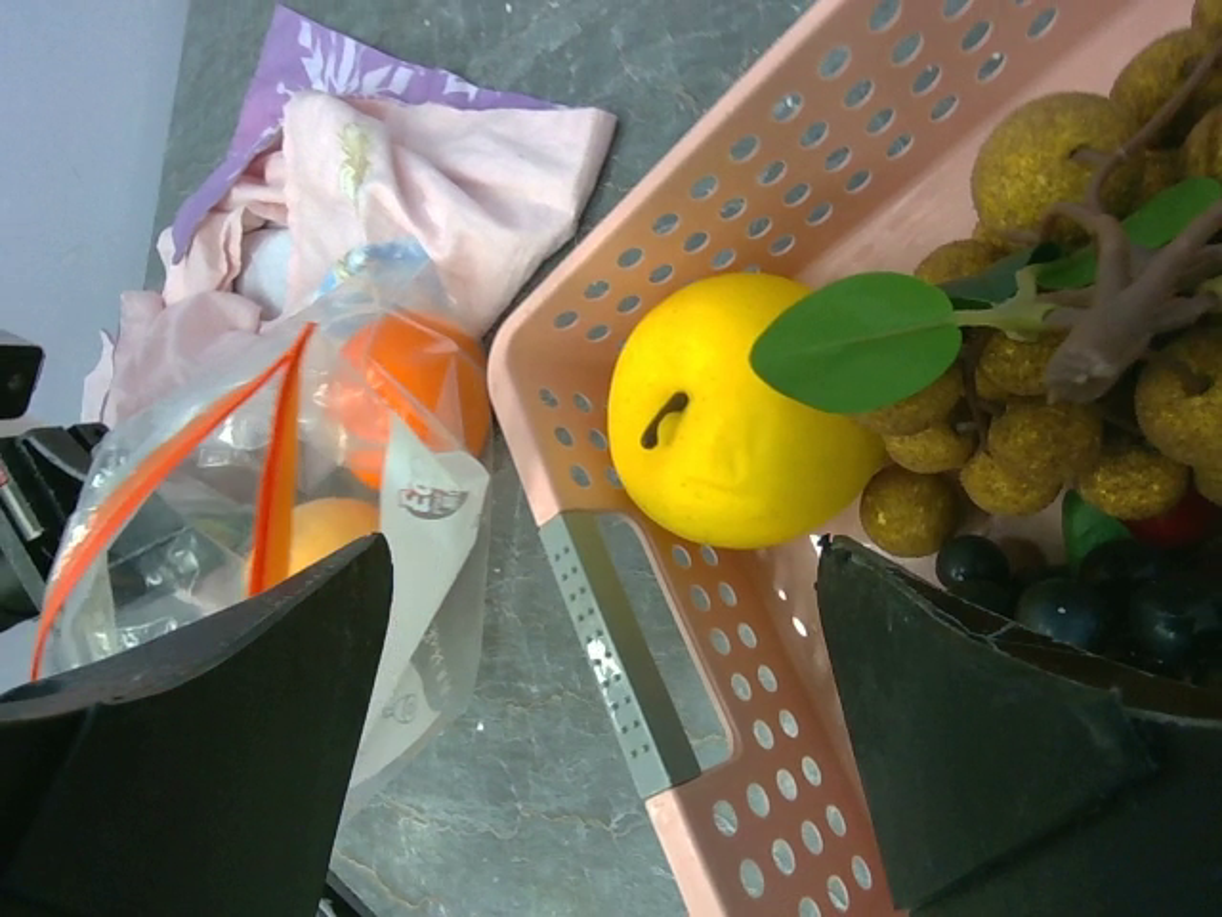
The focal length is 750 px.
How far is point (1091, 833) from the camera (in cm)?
6.5
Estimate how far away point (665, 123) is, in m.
0.31
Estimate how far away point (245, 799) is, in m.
0.09
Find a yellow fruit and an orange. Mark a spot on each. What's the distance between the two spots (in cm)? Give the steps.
Yellow fruit: pixel (739, 467), depth ≈ 19.1 cm
Orange: pixel (422, 367), depth ≈ 32.5 cm
Gap in the image plane ≈ 12.2 cm
Depth gap = 32.5 - 19.1 = 13.4 cm
Distance = √(gap in the image plane² + depth gap²) = √(12.2² + 13.4²) = 18.1 cm
